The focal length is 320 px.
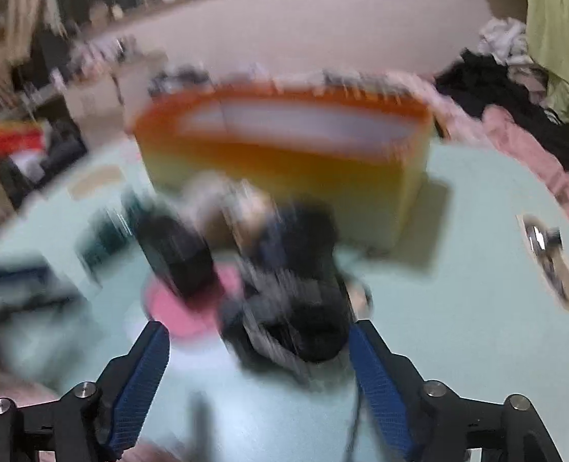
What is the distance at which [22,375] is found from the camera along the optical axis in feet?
0.406

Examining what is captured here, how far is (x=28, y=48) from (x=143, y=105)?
1.122 metres

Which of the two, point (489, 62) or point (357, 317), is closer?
point (357, 317)

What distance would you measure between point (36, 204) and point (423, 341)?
0.424 metres

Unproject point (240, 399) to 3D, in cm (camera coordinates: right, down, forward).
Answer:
(-1.8, 7.4, 12.3)

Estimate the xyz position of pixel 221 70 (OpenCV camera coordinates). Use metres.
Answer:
(-0.309, -0.835, 1.455)

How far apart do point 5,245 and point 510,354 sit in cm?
43.6

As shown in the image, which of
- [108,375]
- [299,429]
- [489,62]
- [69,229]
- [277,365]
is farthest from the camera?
[489,62]

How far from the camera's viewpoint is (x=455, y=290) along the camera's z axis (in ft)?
0.525

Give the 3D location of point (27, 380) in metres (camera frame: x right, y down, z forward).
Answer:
(-0.148, 0.087, 0.121)

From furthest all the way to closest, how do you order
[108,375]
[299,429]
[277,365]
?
[277,365]
[299,429]
[108,375]

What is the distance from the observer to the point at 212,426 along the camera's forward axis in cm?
11.2

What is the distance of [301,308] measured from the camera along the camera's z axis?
0.126 metres

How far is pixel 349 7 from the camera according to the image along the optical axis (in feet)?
3.665

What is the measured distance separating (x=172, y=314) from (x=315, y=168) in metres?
0.115

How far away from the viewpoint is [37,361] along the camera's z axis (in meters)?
0.133

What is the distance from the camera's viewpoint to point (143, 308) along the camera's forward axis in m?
0.168

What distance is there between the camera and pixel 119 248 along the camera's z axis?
0.215 m

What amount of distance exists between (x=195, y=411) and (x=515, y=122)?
1.017m

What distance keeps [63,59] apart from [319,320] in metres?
2.283

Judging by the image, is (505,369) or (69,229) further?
(69,229)

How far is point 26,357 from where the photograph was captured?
13.4 centimetres

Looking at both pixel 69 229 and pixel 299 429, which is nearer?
pixel 299 429
